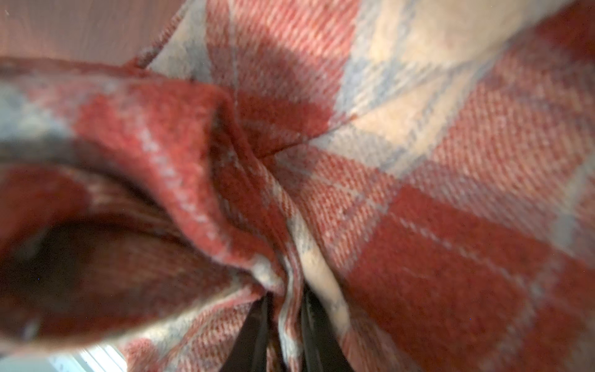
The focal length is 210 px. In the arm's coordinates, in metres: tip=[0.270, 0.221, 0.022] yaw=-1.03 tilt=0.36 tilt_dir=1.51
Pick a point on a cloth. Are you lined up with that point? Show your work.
Cloth: pixel (356, 148)
Spot straight below the gripper: (292, 303)
Offset right in the image ≈ 0.023 m
Offset up in the image ≈ 0.067 m
Image right, in the arm's axes = (cos(yaw), sin(yaw)) = (cos(-1.03), sin(-1.03)) = (0.515, -0.857)
Image up, in the arm's axes = (-sin(yaw), cos(yaw)) = (0.857, 0.515)
Move = offset right * image right + offset up * image up = 0.023 * (0.515, -0.857) + 0.067 * (0.857, 0.515) = (0.069, 0.015) m
New position = tip + move = (0.270, 0.221) + (0.069, 0.015) = (0.339, 0.236) m
Length of the move = sqrt(0.069^2 + 0.015^2) = 0.071 m
Lined up (within 0.02 m)? 0.071 >= 0.02, so no
